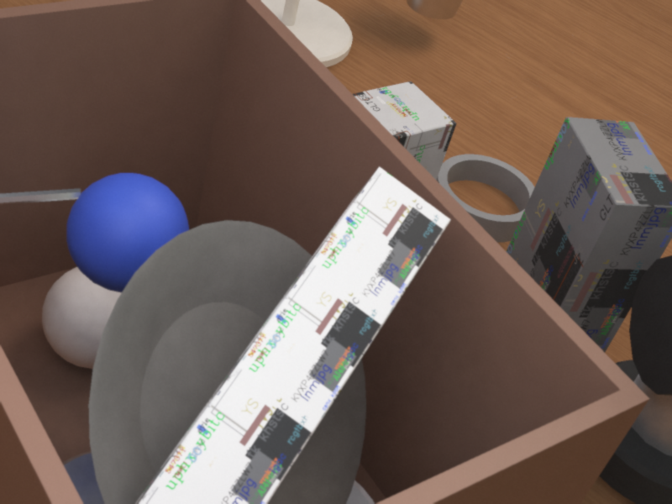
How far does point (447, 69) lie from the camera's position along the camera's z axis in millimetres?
1086

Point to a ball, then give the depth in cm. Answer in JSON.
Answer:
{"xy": [122, 227], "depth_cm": 53.6}

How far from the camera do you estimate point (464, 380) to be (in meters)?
0.56

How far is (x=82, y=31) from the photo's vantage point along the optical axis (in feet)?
2.03

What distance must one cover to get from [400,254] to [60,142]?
286 mm

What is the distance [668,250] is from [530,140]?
0.581ft

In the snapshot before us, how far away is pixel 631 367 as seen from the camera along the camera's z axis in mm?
756

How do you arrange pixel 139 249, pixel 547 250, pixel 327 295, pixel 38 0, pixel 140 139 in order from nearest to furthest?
1. pixel 327 295
2. pixel 139 249
3. pixel 140 139
4. pixel 547 250
5. pixel 38 0

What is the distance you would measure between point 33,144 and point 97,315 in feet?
0.39

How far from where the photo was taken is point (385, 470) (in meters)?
0.65

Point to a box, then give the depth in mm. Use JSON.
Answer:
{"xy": [595, 223], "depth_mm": 698}

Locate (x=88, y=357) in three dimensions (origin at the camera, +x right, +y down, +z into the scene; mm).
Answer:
(-158, 67, 652)

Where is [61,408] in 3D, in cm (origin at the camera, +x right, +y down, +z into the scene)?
(-17.6, 10.1, 65.8)

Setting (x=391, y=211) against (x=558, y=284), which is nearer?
(x=391, y=211)

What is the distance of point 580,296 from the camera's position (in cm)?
73.4

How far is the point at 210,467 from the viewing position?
0.42 meters

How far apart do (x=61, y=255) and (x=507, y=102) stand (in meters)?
0.52

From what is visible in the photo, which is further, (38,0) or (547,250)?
(38,0)

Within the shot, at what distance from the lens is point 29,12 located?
0.59 metres
